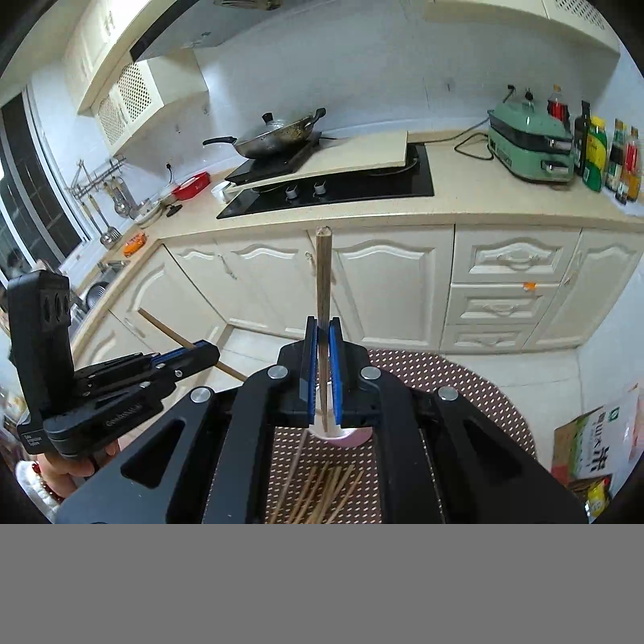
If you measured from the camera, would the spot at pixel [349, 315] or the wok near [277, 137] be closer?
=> the wok near [277, 137]
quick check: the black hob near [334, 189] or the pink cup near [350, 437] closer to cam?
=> the pink cup
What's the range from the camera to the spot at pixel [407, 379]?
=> 36.4 centimeters
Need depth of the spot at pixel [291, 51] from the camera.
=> 77.1 centimeters
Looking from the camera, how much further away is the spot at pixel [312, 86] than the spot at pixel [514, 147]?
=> 39.9 centimeters
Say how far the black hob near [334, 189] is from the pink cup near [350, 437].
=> 65.5 centimeters
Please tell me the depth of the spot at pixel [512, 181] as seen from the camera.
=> 52.1 centimeters
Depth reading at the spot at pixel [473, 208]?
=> 49.3 centimeters
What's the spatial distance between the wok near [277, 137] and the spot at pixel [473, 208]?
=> 62.3 centimeters
